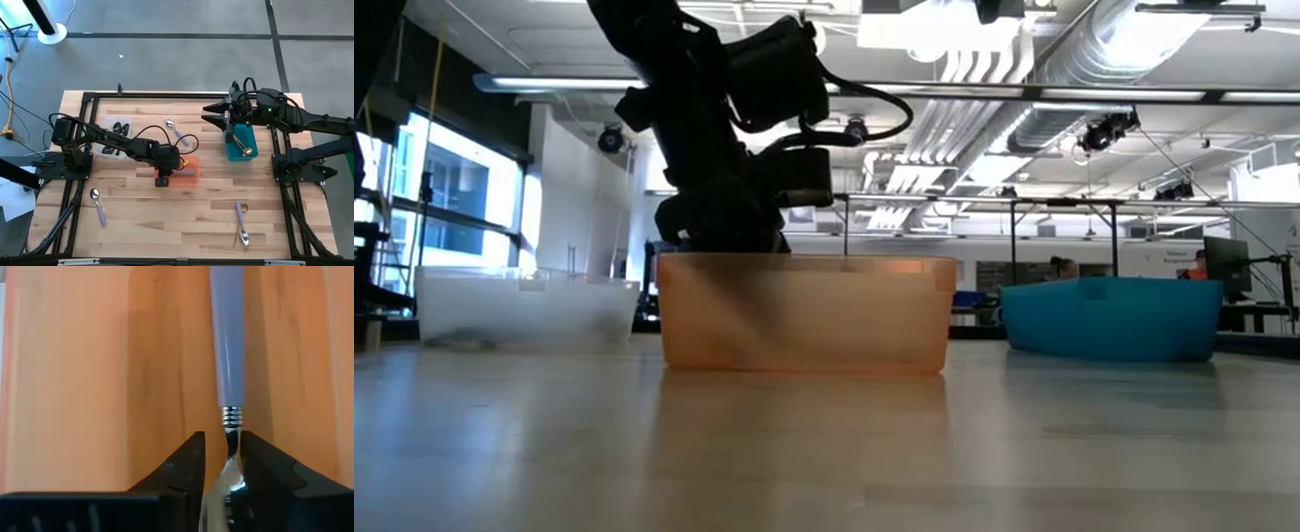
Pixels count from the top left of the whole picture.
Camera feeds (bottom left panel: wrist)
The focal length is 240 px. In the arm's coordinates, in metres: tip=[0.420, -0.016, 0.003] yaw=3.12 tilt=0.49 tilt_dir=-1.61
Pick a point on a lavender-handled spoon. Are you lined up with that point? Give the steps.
Lavender-handled spoon: at (227, 348)
Going straight down, the gripper lands at: (223, 442)
Offset right in the picture ≈ 0.001 m
Offset up in the picture ≈ 0.041 m
Picture right, in the arm's axes = (cos(yaw), sin(yaw)) = (cos(3.12), sin(3.12)) = (-1.000, 0.022)
Picture up, in the arm's axes = (-sin(yaw), cos(yaw)) = (-0.022, -1.000)
Move = offset right × picture right + offset up × picture up = 0.001 × (-1.000, 0.022) + 0.041 × (-0.022, -1.000) = (-0.002, -0.041) m
New position = tip + move = (0.420, -0.016) + (-0.002, -0.041) = (0.418, -0.057) m
Length of the move = √((-0.002)² + (-0.041)²) = 0.041 m
Lined up (within 0.02 m)? 0.041 ≥ 0.02, so no
